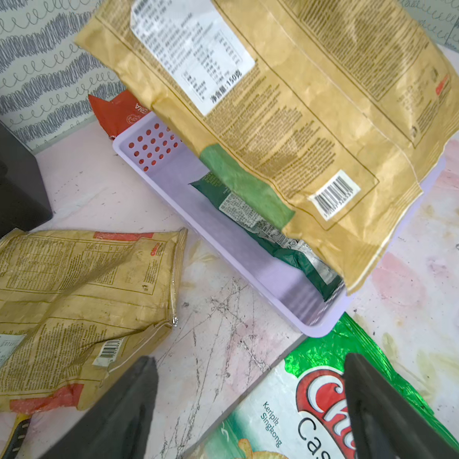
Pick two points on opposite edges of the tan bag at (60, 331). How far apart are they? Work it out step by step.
Physical span ≈ 20.8 cm
Edges: (60, 231), (60, 406)
Span in the image = 406 - 231 = 175 px
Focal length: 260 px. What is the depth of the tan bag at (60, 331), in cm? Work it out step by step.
Distance from the camera = focal length · physical span / span in the image = 260 · 20.8 / 175 = 30.9 cm
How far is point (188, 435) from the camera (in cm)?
26.5
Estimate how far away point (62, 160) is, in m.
0.45
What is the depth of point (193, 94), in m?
0.16
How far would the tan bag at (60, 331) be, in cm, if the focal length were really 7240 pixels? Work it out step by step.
Distance from the camera = focal length · physical span / span in the image = 7240 · 20.8 / 175 = 860.5 cm
